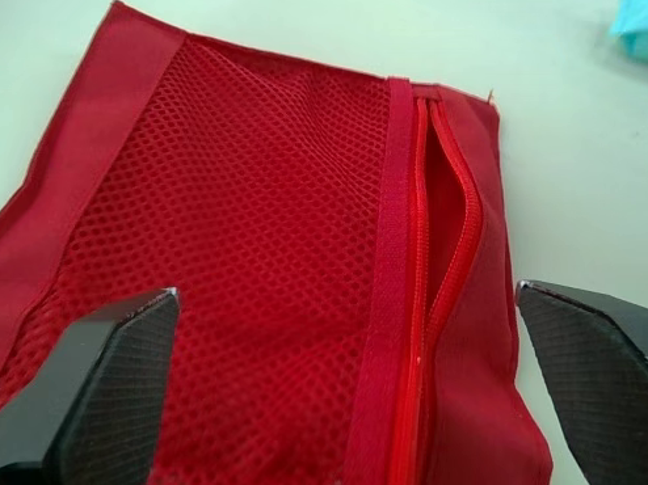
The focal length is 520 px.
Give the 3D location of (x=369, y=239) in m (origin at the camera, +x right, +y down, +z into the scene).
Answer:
(0.014, -0.001, 0.166)

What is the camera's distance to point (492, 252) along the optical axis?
16.3 centimetres

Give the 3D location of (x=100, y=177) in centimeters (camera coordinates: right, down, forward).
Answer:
(-7.4, -2.1, 16.8)

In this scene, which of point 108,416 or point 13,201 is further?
point 13,201

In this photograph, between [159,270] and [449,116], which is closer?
[159,270]

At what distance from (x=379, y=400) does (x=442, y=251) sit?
5.4cm

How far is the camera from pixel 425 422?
126 millimetres

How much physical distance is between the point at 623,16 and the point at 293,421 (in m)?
0.272

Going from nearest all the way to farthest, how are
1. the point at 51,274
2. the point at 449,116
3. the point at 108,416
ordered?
the point at 108,416
the point at 51,274
the point at 449,116

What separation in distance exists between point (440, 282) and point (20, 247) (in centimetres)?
13.0

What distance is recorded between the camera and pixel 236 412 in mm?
132

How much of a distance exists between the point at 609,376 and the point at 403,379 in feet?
0.215

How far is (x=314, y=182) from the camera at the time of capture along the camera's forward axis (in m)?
0.181

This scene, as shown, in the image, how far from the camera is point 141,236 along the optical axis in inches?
6.16

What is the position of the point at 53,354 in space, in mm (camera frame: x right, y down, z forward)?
(-37, 15, 69)

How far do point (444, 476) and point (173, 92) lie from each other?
16.1cm

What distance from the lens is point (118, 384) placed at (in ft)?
0.230

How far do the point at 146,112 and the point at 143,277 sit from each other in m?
0.072

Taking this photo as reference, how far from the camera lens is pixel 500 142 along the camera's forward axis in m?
0.230

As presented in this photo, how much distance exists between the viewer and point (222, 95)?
7.99 inches

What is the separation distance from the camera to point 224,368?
0.453 ft

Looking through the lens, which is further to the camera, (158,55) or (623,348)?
(158,55)

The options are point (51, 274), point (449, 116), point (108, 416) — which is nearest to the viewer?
point (108, 416)
